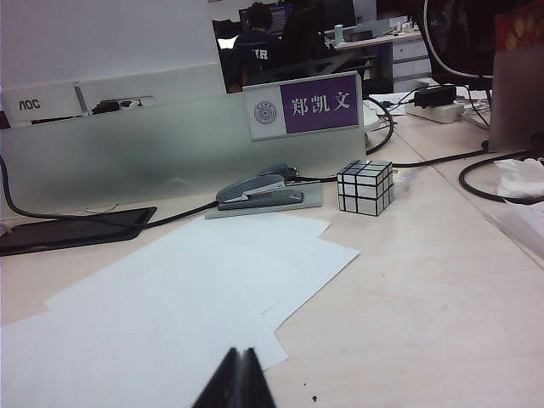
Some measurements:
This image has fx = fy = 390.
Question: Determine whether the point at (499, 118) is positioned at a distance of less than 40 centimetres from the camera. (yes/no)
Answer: No.

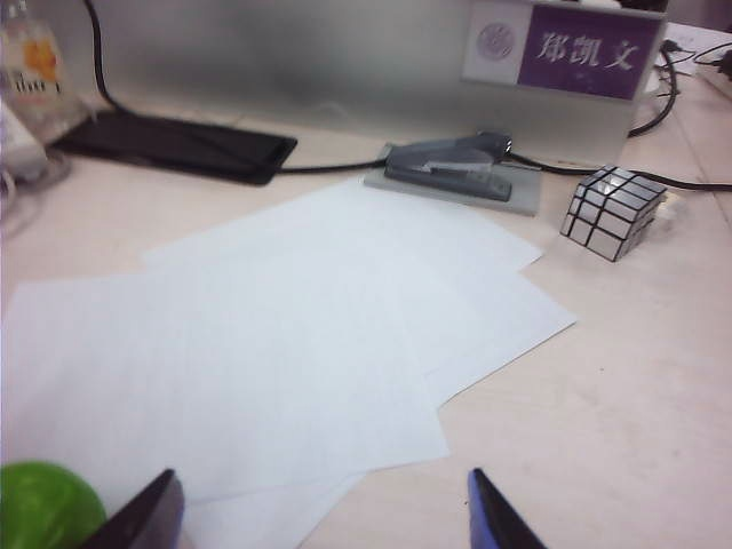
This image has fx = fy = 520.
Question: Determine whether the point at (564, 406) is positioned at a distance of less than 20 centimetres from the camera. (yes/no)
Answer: No.

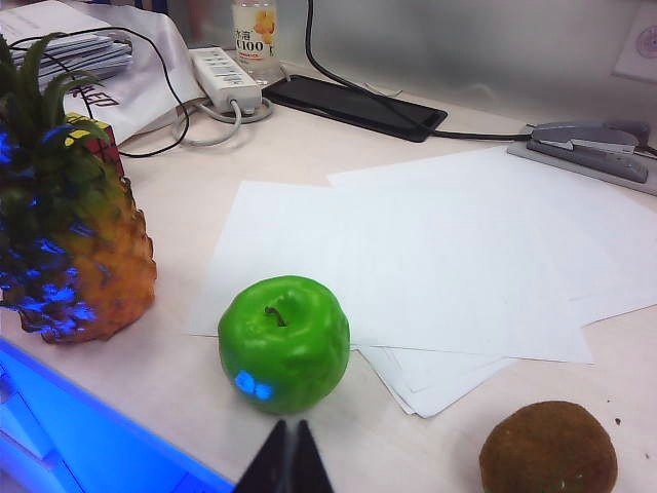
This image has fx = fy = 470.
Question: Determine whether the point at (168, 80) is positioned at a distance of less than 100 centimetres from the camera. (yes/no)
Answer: Yes.

